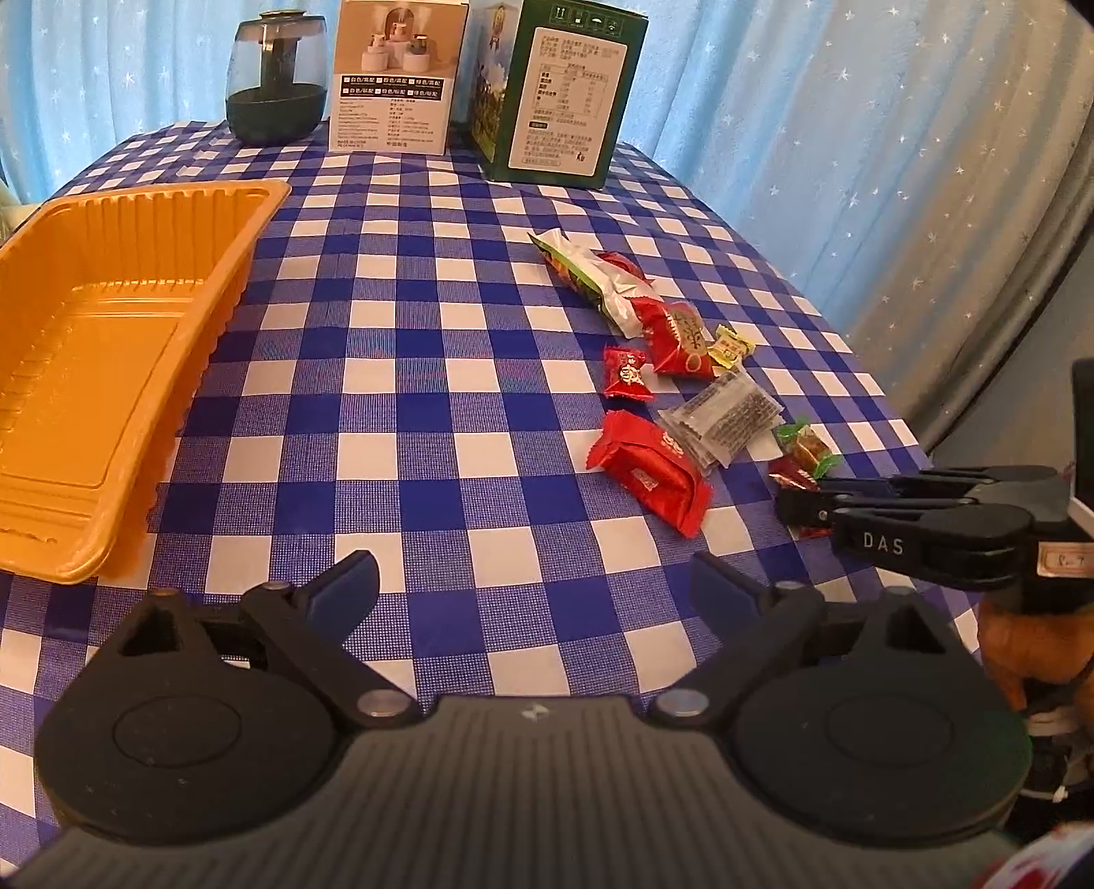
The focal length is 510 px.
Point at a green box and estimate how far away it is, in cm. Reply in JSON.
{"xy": [556, 66], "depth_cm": 38.5}
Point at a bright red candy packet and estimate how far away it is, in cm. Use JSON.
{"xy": [636, 452], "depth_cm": 22.9}
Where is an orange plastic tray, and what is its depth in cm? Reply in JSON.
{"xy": [119, 288], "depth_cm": 26.2}
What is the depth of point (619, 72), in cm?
40.0
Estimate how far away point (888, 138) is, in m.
0.634
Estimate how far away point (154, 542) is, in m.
0.170
